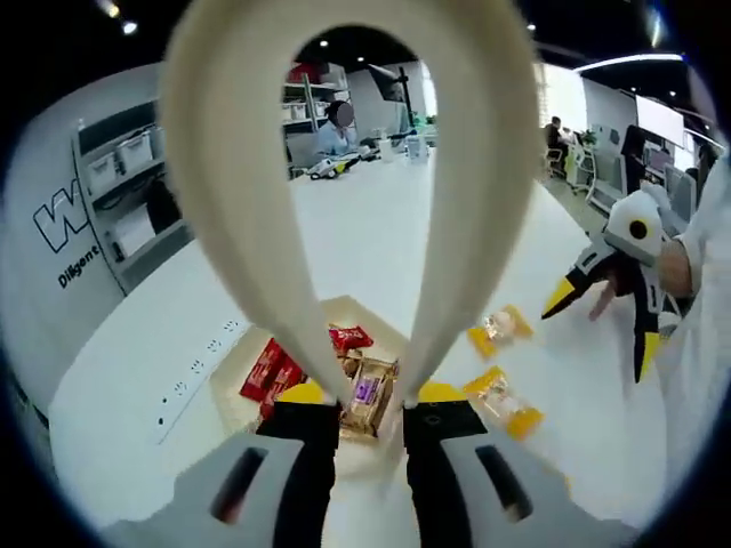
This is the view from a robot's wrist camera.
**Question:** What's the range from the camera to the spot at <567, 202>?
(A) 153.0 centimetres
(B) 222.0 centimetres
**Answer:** B

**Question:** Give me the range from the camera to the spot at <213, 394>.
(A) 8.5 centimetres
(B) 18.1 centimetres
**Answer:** B

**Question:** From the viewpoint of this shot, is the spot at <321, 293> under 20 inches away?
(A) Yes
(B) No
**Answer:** A

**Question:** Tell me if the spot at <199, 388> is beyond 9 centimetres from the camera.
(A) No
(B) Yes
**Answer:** B

